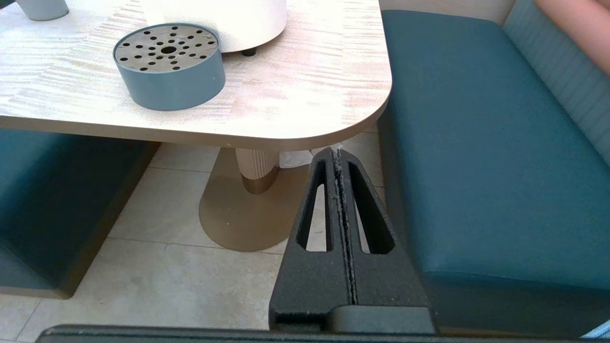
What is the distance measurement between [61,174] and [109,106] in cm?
60.0

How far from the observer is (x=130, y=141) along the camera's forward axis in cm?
110.0

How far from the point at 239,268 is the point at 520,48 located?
1321 mm

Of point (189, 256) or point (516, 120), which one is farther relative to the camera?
point (189, 256)

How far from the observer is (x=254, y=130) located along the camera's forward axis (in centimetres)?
34.2

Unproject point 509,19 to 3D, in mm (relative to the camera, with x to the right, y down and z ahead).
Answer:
(833, -624, 1238)

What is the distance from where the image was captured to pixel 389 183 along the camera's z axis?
2.995ft

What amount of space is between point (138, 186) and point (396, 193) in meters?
0.976

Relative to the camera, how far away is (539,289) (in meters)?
0.578

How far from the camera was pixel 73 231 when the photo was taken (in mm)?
870

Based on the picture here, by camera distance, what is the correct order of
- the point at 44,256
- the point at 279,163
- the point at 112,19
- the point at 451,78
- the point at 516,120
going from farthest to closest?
the point at 279,163, the point at 451,78, the point at 516,120, the point at 44,256, the point at 112,19

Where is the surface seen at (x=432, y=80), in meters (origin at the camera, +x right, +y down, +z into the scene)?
(0.401, -0.291, 0.971)

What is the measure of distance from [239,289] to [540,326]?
79.5 centimetres

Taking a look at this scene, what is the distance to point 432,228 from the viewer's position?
2.069ft

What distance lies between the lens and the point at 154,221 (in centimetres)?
110.2

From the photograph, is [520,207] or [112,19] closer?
[112,19]

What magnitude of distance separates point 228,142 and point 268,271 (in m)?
0.749

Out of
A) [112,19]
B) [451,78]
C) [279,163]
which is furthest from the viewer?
[279,163]

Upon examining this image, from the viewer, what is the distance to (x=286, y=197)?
118.0 centimetres

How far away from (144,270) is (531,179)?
1125 mm

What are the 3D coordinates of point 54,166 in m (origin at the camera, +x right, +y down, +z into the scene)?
(-0.636, -0.016, 0.767)

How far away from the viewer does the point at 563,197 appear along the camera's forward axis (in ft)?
2.231

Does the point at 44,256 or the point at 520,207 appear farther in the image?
the point at 44,256
